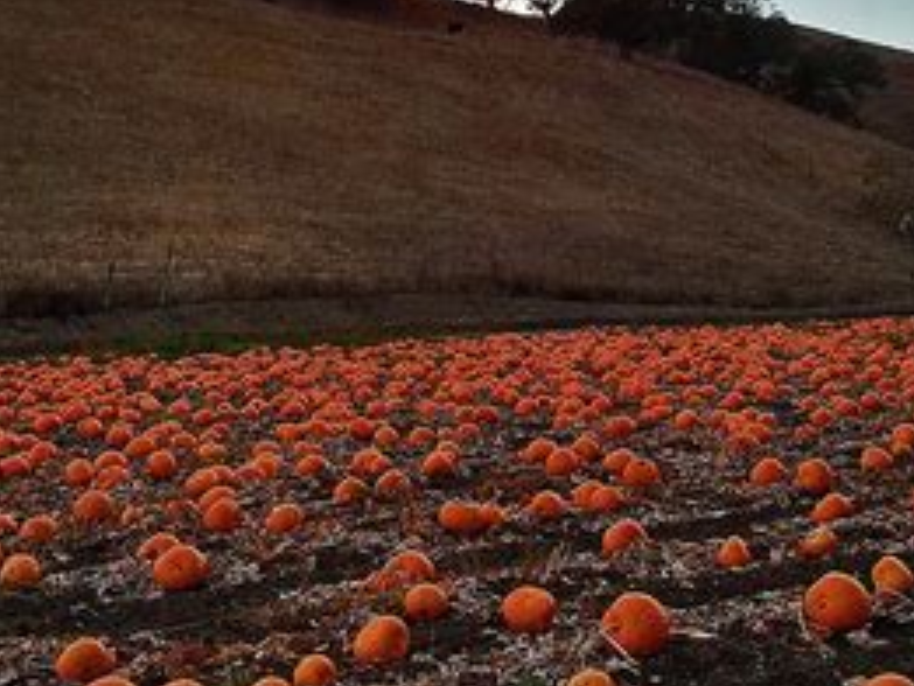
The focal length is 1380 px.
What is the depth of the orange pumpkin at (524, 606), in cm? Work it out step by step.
Edge pixels: (499, 609), (557, 609)
Real span ~ 28.2 cm
Apparent span = 557 - 499 = 58 px
Depth = focal length * real span / apparent span = 1380 * 28.2 / 58 = 671.0 cm
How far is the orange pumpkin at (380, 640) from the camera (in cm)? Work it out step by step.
Edge pixels: (351, 640), (410, 640)
Real span ~ 26.9 cm
Apparent span = 410 - 351 = 59 px
Depth = focal length * real span / apparent span = 1380 * 26.9 / 59 = 629.2 cm
